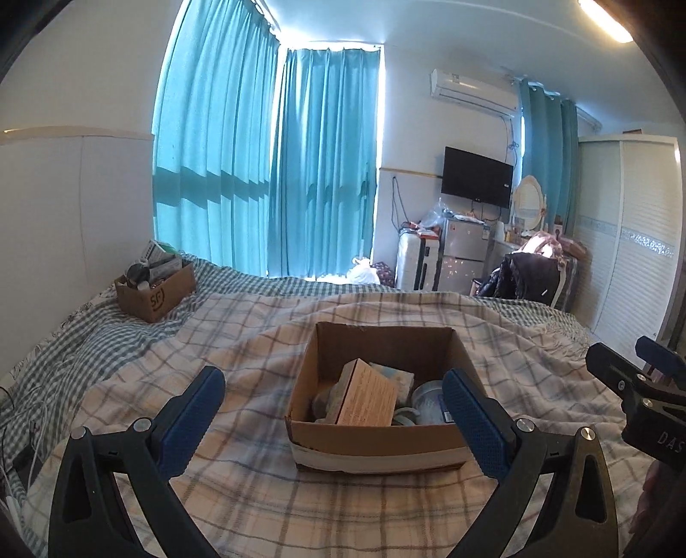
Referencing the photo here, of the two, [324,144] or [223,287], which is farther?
[324,144]

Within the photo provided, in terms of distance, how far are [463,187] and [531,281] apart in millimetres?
1213

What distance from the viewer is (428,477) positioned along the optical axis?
0.259 meters

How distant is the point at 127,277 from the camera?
53.9 cm

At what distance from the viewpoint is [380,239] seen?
2356mm

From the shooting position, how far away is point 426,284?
6.600 feet

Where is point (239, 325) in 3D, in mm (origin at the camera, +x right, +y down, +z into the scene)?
(-204, 67, 549)

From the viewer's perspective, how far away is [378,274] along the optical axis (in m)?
2.079

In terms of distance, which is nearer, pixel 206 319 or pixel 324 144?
pixel 206 319

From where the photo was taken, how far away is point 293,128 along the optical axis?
2072 mm

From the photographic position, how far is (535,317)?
0.624 m

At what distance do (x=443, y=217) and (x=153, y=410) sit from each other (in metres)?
2.157

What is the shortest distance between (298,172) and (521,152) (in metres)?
2.228

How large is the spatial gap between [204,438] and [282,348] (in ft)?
0.763

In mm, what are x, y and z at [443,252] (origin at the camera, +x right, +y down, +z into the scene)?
(881, -332, 1961)

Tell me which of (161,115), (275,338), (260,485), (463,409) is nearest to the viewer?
(463,409)

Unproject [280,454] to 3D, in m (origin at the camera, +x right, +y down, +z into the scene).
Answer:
(-0.067, 0.203, 0.287)

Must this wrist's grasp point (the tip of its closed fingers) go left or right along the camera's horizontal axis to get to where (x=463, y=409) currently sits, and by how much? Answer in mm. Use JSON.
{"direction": "right", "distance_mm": 50}

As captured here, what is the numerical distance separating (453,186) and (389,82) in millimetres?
1150

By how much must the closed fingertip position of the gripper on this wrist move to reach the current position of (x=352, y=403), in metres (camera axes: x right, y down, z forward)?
(0.022, 0.084, 0.141)

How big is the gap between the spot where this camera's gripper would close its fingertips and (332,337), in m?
0.266

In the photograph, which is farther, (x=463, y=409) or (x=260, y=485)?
(x=260, y=485)

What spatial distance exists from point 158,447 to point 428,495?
313mm

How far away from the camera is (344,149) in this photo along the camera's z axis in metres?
2.156

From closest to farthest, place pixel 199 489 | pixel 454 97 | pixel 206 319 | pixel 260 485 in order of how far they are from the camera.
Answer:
pixel 199 489 < pixel 260 485 < pixel 206 319 < pixel 454 97

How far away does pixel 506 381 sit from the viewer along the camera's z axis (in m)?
0.370

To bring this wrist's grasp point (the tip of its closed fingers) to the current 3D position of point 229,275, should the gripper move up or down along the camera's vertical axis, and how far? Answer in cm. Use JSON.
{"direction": "up", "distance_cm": 9.2}
